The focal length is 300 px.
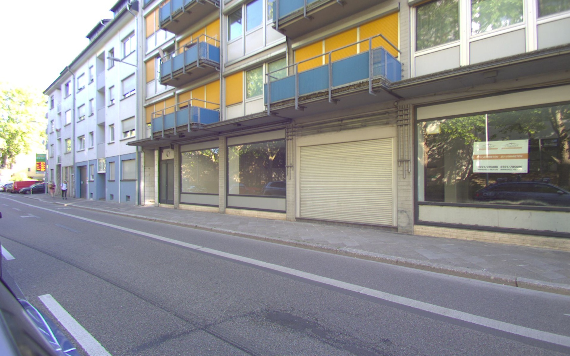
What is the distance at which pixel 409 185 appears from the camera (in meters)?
7.82

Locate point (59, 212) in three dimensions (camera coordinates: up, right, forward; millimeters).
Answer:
(-1991, -12785, 17146)

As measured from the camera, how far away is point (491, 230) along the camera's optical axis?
674 cm

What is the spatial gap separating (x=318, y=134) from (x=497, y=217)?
5.29 metres

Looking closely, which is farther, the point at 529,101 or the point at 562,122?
the point at 562,122

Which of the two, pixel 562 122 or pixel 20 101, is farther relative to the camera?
pixel 20 101

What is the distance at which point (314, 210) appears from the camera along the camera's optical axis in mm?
9983

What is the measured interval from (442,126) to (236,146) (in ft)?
26.9

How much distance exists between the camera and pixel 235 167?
13532mm

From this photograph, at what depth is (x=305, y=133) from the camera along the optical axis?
10208 millimetres

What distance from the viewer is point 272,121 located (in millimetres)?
10833

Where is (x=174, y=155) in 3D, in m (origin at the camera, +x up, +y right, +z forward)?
(1.14, -5.72, 15.95)

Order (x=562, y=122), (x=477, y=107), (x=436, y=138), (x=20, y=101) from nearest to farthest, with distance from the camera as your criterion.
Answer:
1. (x=477, y=107)
2. (x=562, y=122)
3. (x=436, y=138)
4. (x=20, y=101)

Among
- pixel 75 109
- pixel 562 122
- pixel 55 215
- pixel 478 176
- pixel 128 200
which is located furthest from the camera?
pixel 75 109

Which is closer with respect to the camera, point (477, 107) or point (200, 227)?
point (477, 107)

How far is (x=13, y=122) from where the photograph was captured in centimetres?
7264

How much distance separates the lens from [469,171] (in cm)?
1359

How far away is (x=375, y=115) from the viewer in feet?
28.1

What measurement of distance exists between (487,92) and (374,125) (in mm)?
2727

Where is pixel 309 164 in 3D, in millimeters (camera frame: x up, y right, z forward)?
(416, 978, 10166)

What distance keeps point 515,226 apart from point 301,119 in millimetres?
6515

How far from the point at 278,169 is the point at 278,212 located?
11004 millimetres

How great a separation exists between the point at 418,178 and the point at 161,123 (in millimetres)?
11513
